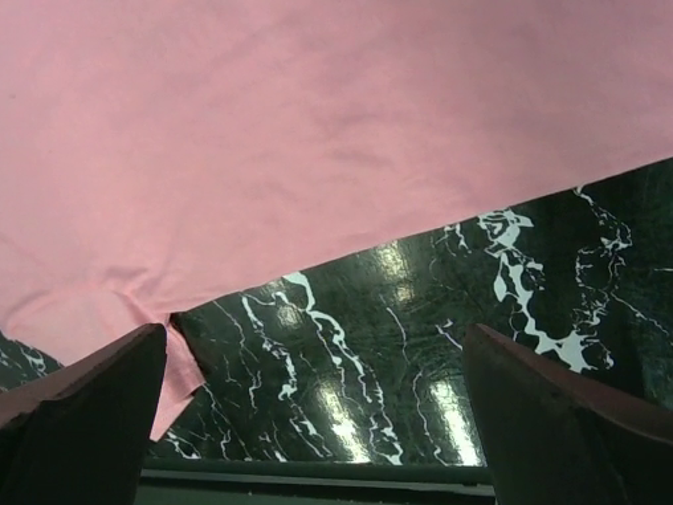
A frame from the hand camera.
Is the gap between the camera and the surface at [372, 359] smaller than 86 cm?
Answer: yep
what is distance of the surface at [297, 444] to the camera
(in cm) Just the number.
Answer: 41.9
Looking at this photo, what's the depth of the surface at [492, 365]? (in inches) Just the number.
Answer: 4.9
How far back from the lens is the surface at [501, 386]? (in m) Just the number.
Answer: 0.119
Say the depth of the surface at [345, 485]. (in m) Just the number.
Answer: 0.425
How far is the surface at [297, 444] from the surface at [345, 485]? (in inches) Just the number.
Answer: 2.1
